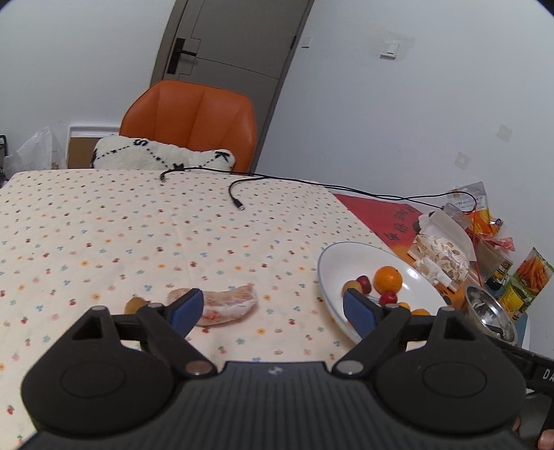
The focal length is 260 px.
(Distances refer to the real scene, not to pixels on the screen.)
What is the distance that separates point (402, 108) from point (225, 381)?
3.747 feet

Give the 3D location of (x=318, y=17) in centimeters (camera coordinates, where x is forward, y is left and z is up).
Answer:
(125.0, -28.5, 141.5)

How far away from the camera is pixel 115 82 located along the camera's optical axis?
1108mm

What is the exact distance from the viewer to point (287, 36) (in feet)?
4.574

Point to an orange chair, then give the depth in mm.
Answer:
[190, 117], 803 mm

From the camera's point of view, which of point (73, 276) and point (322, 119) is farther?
point (322, 119)

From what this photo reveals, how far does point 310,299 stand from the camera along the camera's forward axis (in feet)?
0.948

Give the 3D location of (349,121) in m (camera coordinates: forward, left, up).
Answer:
(1.153, -0.362, 0.542)

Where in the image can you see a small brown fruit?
(134, 304)

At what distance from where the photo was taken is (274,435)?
0.038 m

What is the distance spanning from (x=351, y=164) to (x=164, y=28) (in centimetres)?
133.4

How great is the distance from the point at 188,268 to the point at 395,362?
0.808 ft

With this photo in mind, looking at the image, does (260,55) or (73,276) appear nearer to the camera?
(73,276)

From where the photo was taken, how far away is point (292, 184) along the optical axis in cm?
59.5

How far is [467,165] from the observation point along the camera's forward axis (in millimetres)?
691

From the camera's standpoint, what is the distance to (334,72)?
1195 millimetres

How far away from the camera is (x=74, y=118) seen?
42.61 inches

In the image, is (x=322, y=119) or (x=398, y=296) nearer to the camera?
(x=398, y=296)

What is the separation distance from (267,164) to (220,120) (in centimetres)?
99.0

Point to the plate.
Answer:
(332, 266)
